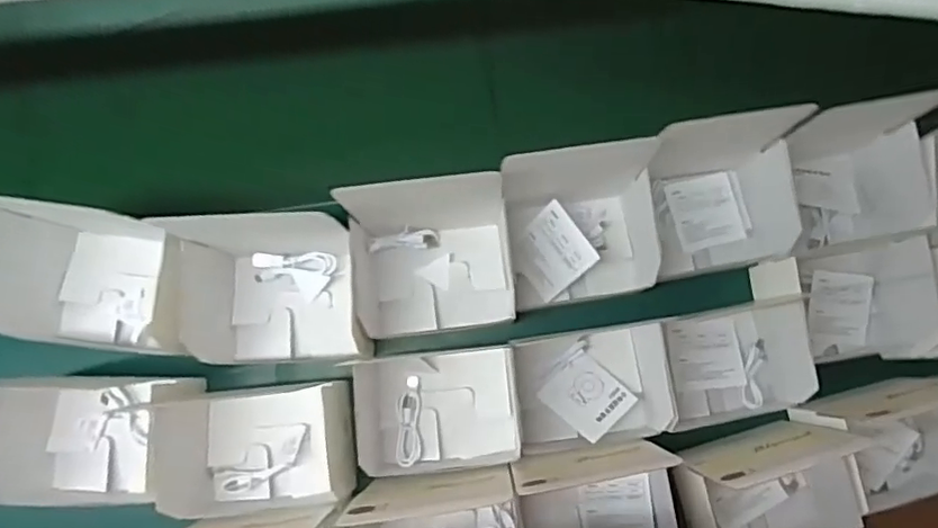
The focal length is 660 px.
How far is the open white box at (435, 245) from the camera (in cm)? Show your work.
Edge pixels: (352, 263), (509, 244)
True span ≈ 16.1 cm
Apparent span = sqrt((509 - 352)^2 + (263 - 244)^2) = 158 px
Distance = focal length * true span / apparent span = 660 * 16.1 / 158 = 67.3 cm
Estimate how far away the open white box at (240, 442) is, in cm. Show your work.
Edge pixels: (149, 461), (354, 442)
True span ≈ 19.9 cm
Apparent span = sqrt((354 - 149)^2 + (461 - 442)^2) = 206 px
Distance = focal length * true span / apparent span = 660 * 19.9 / 206 = 63.8 cm
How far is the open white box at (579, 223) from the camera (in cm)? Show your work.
Edge pixels: (581, 145), (579, 302)
True span ≈ 16.3 cm
Apparent span = sqrt((581 - 579)^2 + (302 - 145)^2) = 157 px
Distance = focal length * true span / apparent span = 660 * 16.3 / 157 = 68.5 cm
